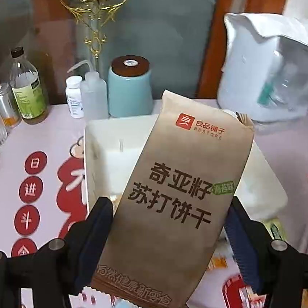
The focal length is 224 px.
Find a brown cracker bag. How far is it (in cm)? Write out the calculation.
Location: (180, 196)
Endpoints: (124, 187), (223, 224)
Apparent size = sqrt((223 - 124)^2 + (224 - 187)^2) = 106 px
Physical size: about 5.5 cm
Distance from the camera = focal length * physical size / apparent size = 224 * 5.5 / 106 = 11.6 cm
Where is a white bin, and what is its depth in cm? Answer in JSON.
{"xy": [108, 149], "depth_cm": 46.1}
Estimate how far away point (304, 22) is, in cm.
39.1
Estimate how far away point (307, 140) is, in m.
0.579
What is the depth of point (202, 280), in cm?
31.0
